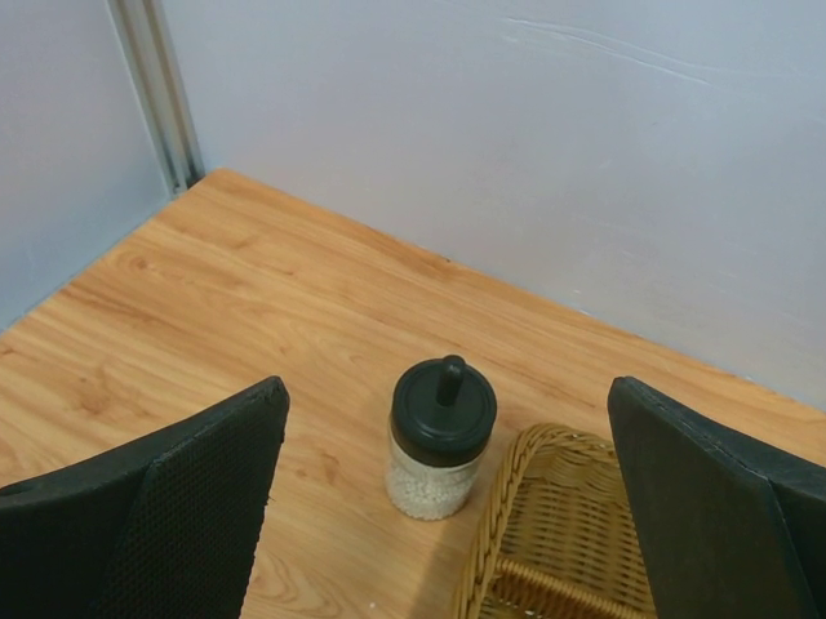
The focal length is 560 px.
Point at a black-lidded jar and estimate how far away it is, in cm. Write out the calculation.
Position in the image: (444, 399)
Opposite edges: (390, 429), (486, 445)
Span in pixels = √((486 - 390)² + (445 - 429)²) = 97 px
Physical span ≈ 5.6 cm
Depth = focal length × physical span / span in pixels = 560 × 5.6 / 97 = 32.3 cm
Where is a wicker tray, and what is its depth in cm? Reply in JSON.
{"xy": [524, 580], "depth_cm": 31.6}
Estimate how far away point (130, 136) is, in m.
0.539
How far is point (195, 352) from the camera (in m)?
0.451
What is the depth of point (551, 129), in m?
0.419
